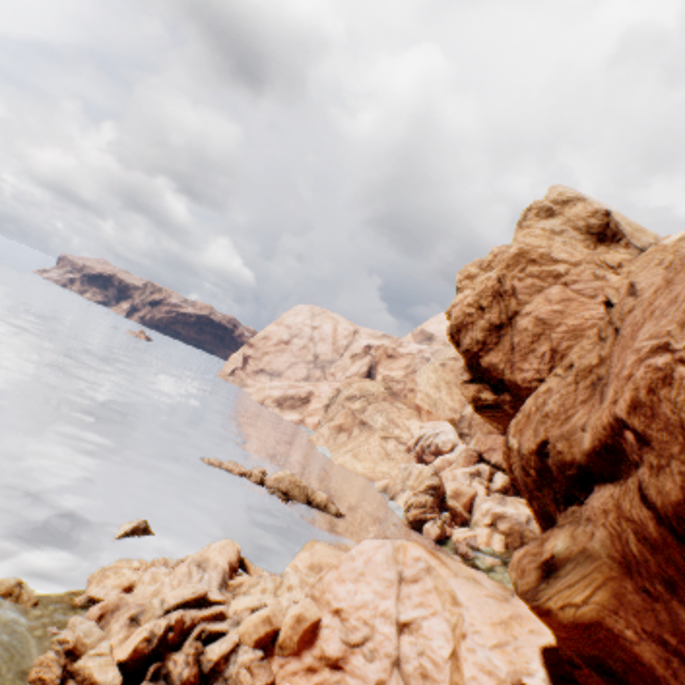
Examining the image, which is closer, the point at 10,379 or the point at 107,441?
the point at 107,441

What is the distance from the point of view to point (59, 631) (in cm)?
2618

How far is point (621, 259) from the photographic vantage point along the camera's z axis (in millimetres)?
57399

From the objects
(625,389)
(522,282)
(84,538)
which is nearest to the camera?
(625,389)

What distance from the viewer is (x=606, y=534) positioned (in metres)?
16.4

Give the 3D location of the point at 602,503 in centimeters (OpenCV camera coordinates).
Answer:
(650, 413, 1668)

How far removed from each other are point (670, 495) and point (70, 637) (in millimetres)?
20353

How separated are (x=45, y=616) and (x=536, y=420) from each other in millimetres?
23283

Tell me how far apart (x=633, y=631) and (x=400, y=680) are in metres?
10.8

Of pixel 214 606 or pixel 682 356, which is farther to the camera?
pixel 214 606

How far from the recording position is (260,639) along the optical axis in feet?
82.9

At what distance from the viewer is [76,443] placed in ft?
180

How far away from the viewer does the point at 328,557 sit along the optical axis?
2949 cm

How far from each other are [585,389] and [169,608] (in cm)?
1835

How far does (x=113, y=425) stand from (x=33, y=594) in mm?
39715

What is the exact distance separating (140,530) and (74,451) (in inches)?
589

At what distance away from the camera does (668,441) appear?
561 inches

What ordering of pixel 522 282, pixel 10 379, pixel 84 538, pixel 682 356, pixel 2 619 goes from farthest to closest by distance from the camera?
pixel 10 379 > pixel 522 282 > pixel 84 538 > pixel 2 619 > pixel 682 356

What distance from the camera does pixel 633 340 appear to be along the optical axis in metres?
17.1

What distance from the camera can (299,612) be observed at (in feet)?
82.8

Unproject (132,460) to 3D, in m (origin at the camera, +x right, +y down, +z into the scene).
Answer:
(-20.25, 11.43, 57.40)

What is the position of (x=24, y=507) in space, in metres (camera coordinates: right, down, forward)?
(-20.64, 10.72, 37.88)

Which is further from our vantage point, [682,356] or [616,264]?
[616,264]
